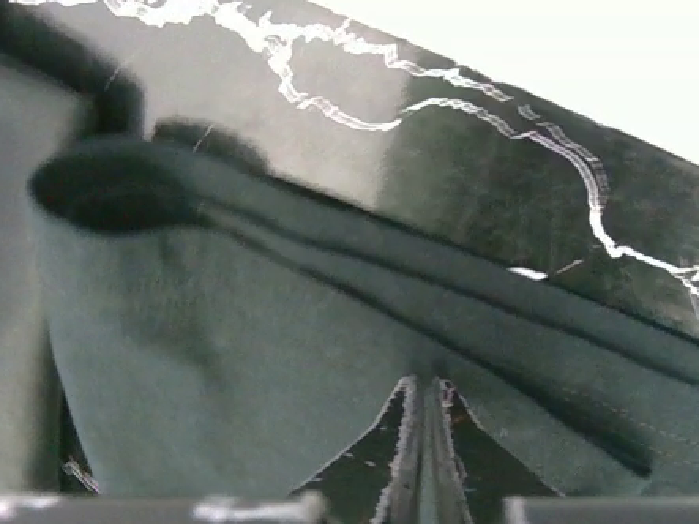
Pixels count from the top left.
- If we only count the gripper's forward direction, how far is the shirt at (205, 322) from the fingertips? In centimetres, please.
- 2.2 centimetres
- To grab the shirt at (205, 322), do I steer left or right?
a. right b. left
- b
